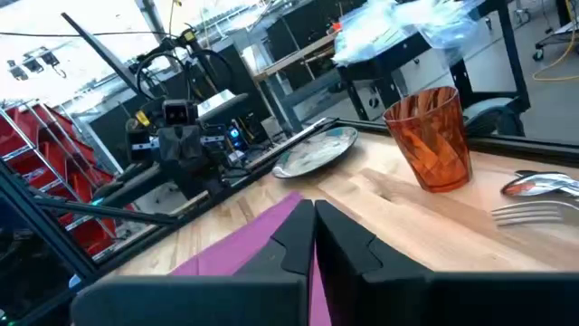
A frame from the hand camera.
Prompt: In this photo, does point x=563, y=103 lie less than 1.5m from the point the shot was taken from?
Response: no

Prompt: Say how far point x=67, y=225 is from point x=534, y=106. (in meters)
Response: roughly 2.78m

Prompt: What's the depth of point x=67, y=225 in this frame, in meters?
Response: Approximately 0.77m.

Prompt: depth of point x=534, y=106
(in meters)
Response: Depth: 2.10m.

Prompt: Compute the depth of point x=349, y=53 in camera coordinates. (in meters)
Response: Looks like 1.36m.

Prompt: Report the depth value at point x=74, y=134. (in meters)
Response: I'd say 1.95m.

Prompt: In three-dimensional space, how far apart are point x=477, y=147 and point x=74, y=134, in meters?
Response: That's roughly 2.29m.

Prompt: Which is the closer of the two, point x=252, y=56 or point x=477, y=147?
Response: Point x=477, y=147, it seems.

